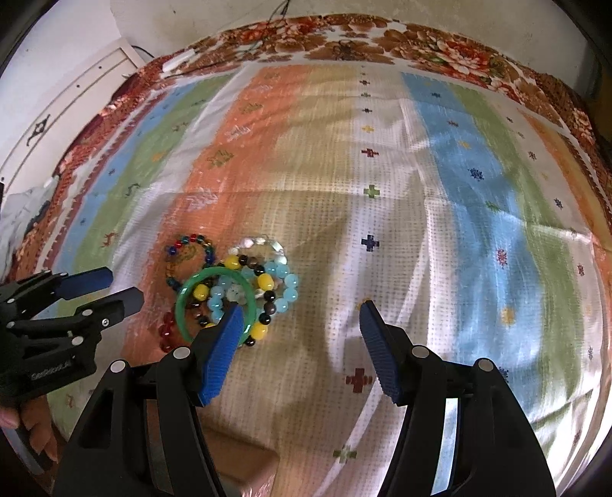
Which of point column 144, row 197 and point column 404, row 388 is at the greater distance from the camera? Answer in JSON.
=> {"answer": "point column 144, row 197"}
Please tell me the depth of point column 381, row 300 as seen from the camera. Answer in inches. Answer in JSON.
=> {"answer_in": 6.9}
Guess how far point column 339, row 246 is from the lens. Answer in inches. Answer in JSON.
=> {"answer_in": 7.9}
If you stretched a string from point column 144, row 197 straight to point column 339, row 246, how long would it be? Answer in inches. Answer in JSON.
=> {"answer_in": 10.7}
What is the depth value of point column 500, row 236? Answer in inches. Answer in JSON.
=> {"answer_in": 7.1}
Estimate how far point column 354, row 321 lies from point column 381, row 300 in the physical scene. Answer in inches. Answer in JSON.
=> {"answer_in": 1.1}
